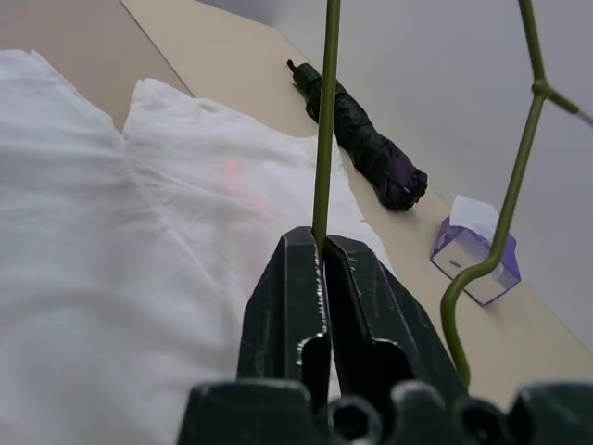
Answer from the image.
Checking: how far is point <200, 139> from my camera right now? 34.2 centimetres
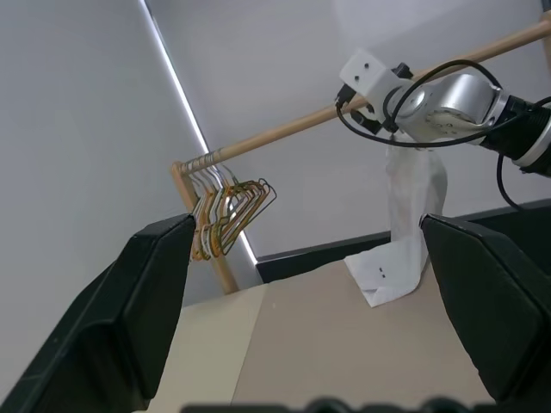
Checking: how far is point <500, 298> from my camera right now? 6.9 centimetres
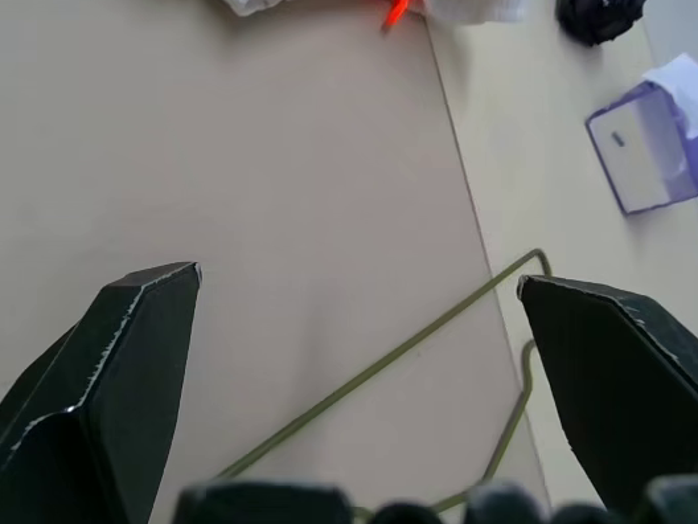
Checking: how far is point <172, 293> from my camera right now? 8.5 centimetres
